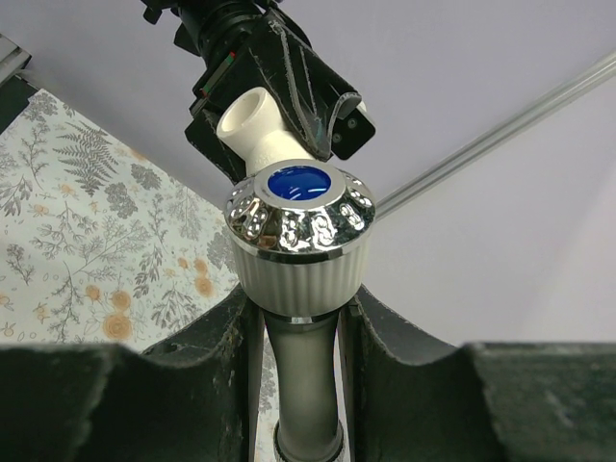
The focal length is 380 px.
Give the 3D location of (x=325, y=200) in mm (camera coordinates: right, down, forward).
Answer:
(5, -7, 88)

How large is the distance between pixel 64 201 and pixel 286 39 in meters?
0.474

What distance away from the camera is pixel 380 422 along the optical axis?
30 mm

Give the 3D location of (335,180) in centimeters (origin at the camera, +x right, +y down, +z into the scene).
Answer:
(0.7, -1.3, 9.3)

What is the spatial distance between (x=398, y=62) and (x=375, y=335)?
2.348 feet

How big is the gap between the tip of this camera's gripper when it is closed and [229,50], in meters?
0.169

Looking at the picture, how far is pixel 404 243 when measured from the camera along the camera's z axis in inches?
33.87

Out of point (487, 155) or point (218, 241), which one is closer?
point (218, 241)

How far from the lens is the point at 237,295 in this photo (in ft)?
0.355

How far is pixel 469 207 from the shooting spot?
0.794 metres

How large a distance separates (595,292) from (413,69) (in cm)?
48.3

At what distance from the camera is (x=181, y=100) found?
0.704 metres

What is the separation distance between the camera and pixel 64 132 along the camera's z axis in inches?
23.48

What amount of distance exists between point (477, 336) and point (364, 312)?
647 millimetres

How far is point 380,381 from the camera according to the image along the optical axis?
0.106 feet

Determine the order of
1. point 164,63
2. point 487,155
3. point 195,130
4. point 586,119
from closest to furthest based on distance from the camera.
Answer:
1. point 195,130
2. point 164,63
3. point 586,119
4. point 487,155

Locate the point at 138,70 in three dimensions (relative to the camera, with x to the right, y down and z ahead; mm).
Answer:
(-296, -284, 657)

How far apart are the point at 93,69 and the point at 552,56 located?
841 mm

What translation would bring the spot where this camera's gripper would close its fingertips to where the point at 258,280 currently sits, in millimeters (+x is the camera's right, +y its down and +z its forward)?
(-9, -6, -58)

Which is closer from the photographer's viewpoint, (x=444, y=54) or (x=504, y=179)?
(x=444, y=54)

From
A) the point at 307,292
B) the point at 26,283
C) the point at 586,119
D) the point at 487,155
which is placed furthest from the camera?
the point at 487,155

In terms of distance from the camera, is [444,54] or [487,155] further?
[487,155]

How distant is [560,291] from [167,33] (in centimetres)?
76.7

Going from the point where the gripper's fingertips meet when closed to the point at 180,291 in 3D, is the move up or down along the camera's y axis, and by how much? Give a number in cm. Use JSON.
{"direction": "down", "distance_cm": 7.8}

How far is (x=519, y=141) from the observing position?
2.592 ft

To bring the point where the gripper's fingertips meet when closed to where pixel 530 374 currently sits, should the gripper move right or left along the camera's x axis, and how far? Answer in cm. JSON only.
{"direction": "right", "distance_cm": 2.2}

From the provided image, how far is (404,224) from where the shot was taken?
2.912 ft
